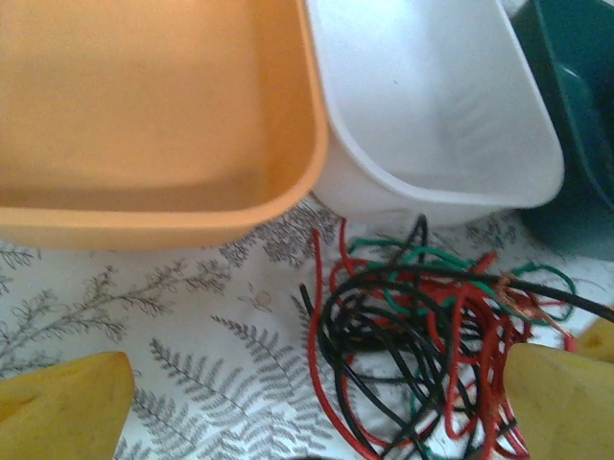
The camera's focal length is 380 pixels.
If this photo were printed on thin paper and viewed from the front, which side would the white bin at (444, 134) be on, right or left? Right
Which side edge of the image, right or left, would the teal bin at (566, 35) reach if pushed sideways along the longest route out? Left
